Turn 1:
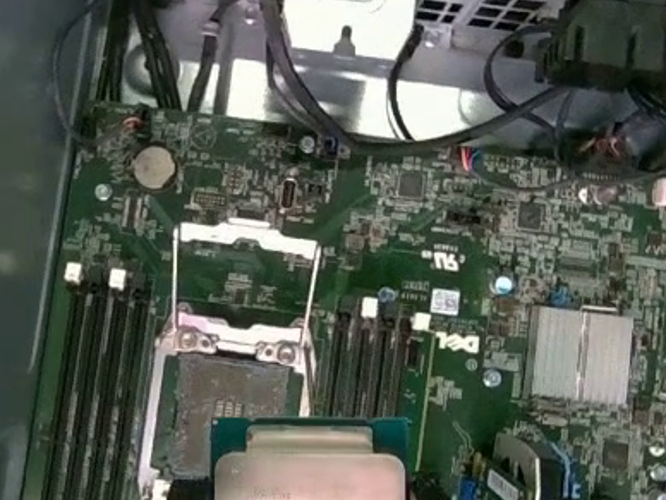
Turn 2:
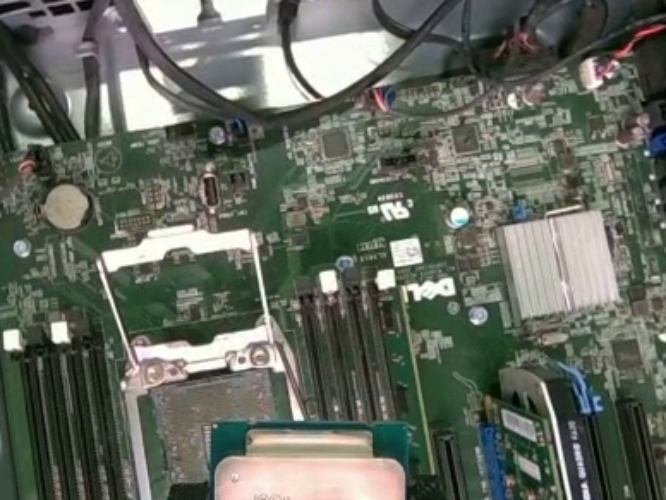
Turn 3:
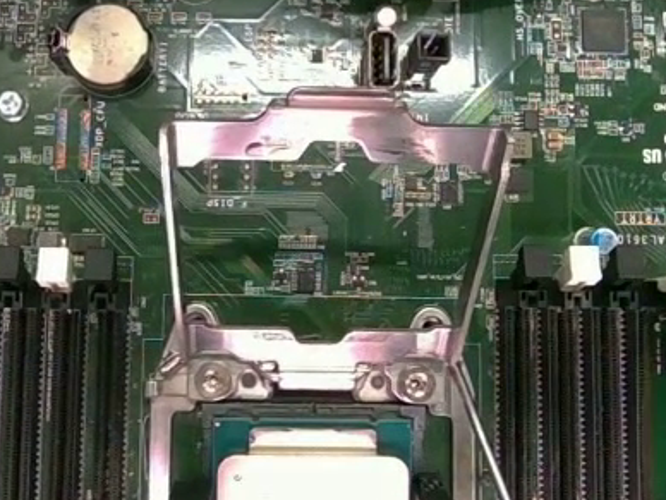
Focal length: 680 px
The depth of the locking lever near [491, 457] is 16.3 centimetres.
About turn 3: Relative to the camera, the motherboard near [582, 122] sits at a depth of 17.3 centimetres.
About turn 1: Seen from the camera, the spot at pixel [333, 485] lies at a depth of 15.1 centimetres.
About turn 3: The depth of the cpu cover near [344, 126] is 16.3 centimetres.
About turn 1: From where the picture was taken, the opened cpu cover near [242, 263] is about 32.2 centimetres away.
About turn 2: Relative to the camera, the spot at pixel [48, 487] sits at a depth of 28.3 centimetres.
